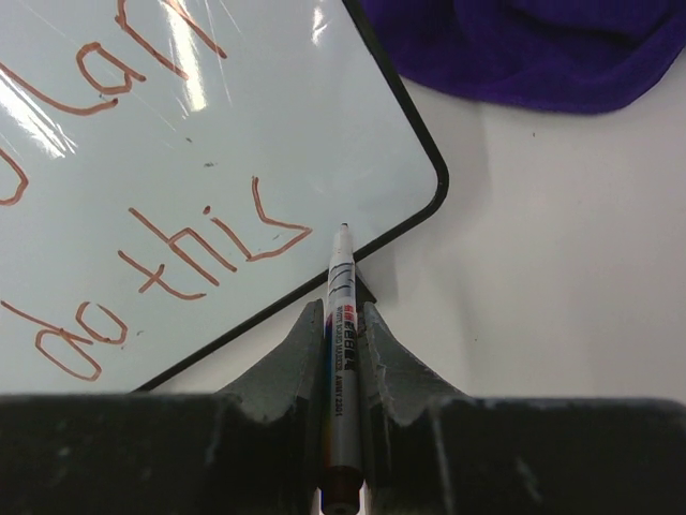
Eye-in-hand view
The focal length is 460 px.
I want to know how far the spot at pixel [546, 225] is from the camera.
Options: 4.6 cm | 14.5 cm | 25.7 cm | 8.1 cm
25.7 cm
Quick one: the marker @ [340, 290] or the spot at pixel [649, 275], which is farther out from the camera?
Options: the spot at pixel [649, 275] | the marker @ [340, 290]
the spot at pixel [649, 275]
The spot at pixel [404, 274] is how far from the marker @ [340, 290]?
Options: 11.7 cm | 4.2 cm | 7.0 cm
11.7 cm
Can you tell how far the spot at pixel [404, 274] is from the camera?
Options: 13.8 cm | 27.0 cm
27.0 cm
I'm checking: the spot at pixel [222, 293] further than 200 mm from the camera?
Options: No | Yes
Yes
